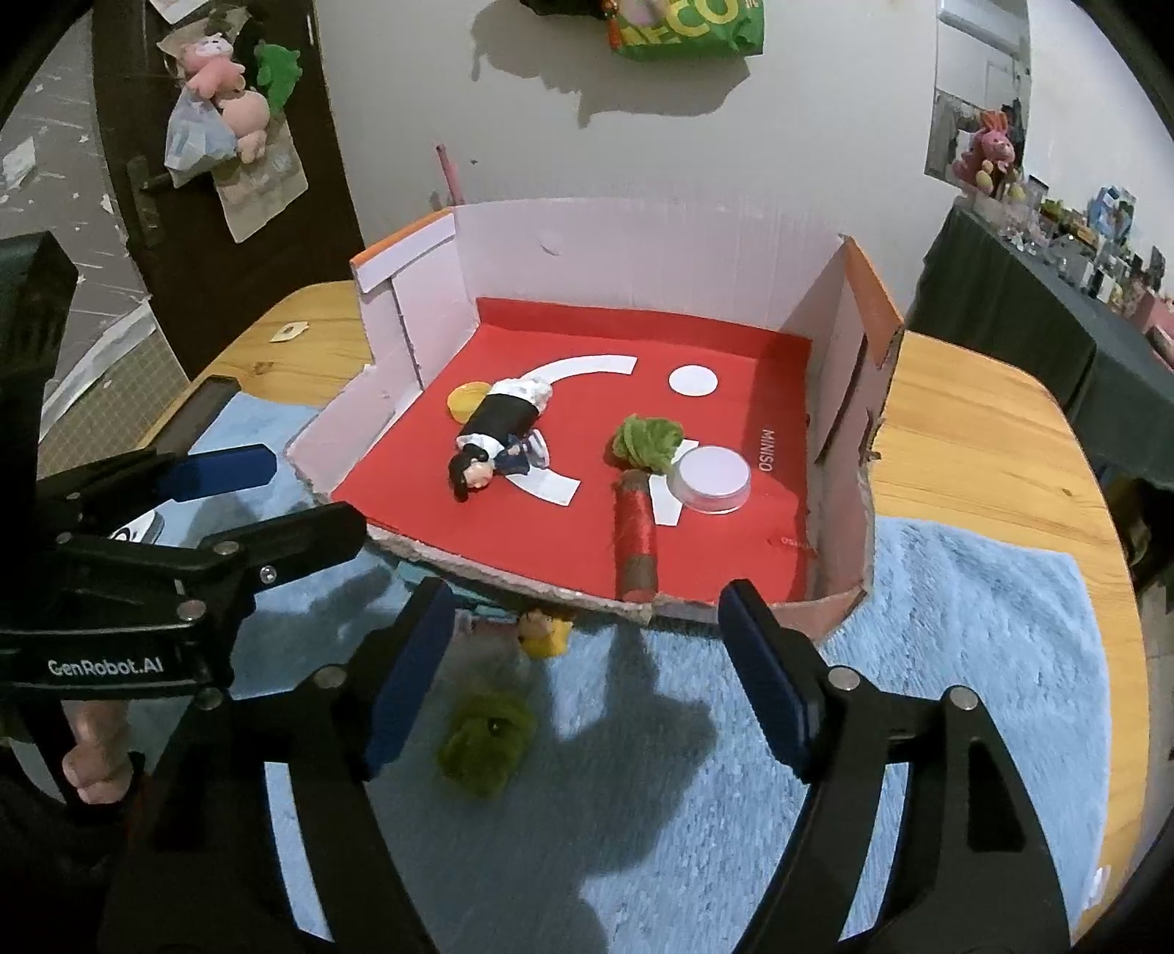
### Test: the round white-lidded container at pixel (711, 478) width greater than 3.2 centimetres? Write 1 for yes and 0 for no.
1

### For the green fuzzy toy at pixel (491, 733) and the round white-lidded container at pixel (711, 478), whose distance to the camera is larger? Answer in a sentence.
In this photo, of the green fuzzy toy at pixel (491, 733) and the round white-lidded container at pixel (711, 478), the more distant one is the round white-lidded container.

